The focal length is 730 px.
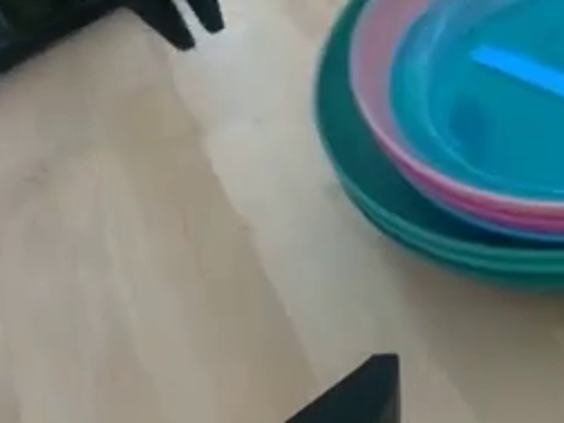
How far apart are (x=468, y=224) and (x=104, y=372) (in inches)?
7.90

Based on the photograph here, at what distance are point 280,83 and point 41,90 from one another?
21.0 cm

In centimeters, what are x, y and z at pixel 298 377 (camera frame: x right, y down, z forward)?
(0.8, 7.4, 32.5)

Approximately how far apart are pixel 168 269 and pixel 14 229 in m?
0.13

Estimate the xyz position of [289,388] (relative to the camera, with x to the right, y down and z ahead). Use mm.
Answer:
(4, 78, 323)

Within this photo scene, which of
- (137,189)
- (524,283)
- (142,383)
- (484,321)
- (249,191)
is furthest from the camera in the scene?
(137,189)

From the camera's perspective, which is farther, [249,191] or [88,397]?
[249,191]

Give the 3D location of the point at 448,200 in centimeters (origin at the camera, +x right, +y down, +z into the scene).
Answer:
(6.3, -0.4, 27.0)

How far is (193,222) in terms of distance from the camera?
16.59 inches

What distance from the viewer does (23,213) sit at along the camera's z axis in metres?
0.50

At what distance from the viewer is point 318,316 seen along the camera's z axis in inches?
13.44

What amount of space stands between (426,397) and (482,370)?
2.6cm

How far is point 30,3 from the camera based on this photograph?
24.21 inches

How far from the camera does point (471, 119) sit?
305mm

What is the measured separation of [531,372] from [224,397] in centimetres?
13.9

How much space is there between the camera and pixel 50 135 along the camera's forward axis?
0.54 meters

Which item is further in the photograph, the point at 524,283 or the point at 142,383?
the point at 142,383

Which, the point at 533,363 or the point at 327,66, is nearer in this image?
the point at 533,363

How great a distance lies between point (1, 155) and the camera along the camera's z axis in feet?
1.81

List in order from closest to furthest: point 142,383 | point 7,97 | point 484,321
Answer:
point 484,321
point 142,383
point 7,97

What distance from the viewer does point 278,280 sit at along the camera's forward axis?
0.37 m

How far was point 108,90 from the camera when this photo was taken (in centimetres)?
55.0

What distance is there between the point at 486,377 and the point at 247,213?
172 mm
